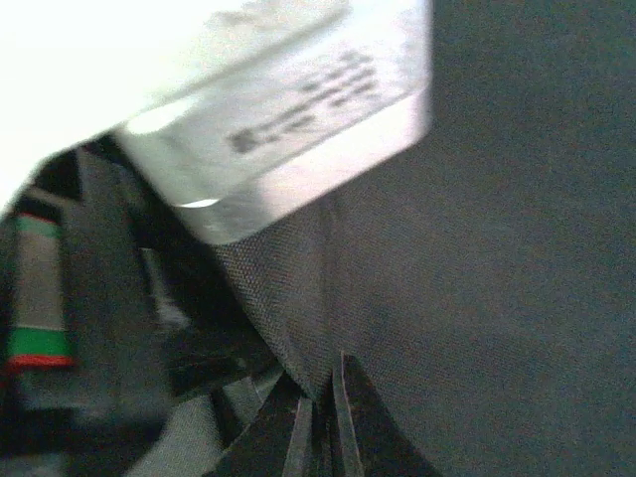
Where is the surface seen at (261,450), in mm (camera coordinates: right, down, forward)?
(-8, 29, 54)

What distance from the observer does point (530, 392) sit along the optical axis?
176 millimetres

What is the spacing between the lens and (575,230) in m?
0.209

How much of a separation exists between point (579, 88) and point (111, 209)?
0.903ft

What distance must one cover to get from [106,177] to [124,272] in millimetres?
26

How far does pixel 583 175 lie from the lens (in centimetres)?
22.1

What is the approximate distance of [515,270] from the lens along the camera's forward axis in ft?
0.643

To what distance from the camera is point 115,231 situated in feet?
0.239

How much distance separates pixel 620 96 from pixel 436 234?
0.162m

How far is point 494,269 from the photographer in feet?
0.635

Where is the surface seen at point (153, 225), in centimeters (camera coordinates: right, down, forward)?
(-3.7, -0.3, 8.7)

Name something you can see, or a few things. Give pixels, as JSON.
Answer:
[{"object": "pale labelled block", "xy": [299, 130]}]

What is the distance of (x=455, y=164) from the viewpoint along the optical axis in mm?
210

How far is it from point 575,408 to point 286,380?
17.1 cm

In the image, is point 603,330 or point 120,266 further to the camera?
point 603,330

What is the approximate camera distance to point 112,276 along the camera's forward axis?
0.065m

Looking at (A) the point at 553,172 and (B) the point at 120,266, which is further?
(A) the point at 553,172
